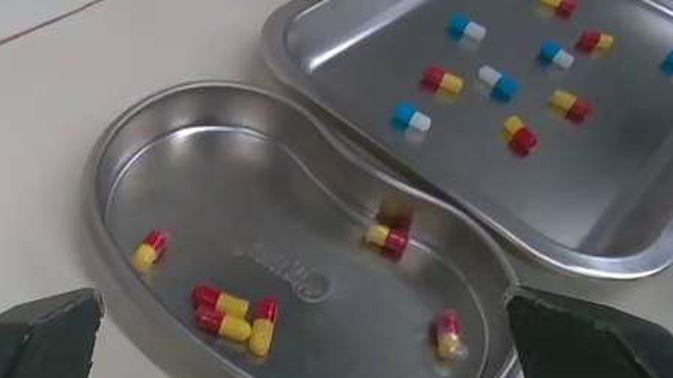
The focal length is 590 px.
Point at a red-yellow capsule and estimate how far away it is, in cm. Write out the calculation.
Location: (262, 329)
Opposite edges: (258, 356), (268, 298)
Size in pixels = √((268 − 258)² + (356 − 298)²) = 59 px
Physical size ≈ 2.2 cm
Depth = focal length × physical size ÷ size in pixels = 590 × 2.2 ÷ 59 = 22.0 cm
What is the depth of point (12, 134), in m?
0.257
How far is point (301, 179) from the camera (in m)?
0.261
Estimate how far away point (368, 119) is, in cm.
25.9
